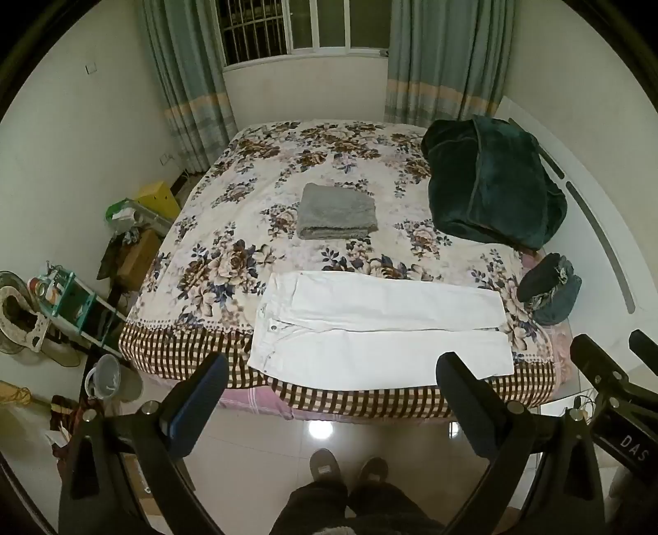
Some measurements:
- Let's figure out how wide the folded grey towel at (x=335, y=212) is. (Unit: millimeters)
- approximately 319 mm
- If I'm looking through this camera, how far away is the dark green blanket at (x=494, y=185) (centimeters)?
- approximately 88.0 cm
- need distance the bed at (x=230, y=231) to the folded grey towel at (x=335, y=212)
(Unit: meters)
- approximately 0.484 m
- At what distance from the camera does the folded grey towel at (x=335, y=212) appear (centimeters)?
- approximately 98.7 cm
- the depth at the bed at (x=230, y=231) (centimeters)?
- approximately 107.4 cm
